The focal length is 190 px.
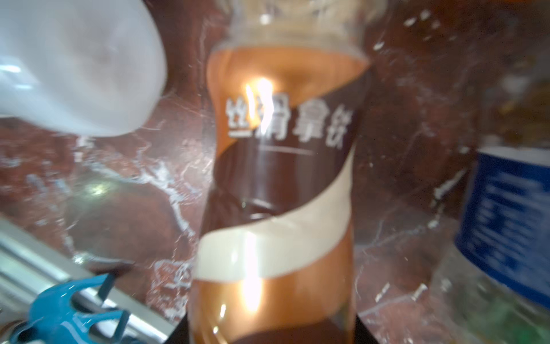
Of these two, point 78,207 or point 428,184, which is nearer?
point 428,184

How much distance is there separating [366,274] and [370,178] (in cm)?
6.1

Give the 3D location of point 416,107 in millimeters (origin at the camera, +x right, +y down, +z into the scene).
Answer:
(73, -30, 95)

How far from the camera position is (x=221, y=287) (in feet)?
0.176

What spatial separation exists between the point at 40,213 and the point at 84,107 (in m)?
0.143

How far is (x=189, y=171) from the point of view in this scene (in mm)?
120

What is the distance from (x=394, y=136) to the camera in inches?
3.94

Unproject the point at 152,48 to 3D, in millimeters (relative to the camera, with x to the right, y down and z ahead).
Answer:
(-51, -51, 84)

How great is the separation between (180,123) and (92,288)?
154mm

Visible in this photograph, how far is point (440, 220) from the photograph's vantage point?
0.356 ft

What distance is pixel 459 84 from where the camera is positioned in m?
0.091

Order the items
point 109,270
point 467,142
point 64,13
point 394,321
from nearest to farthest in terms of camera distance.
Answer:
point 64,13, point 467,142, point 394,321, point 109,270

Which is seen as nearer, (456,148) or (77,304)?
(456,148)

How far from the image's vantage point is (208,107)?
0.108 metres

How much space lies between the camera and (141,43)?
0.082 m

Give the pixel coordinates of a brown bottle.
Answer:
(280, 179)

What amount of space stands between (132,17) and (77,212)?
0.136 metres

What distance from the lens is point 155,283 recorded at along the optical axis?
5.88 inches
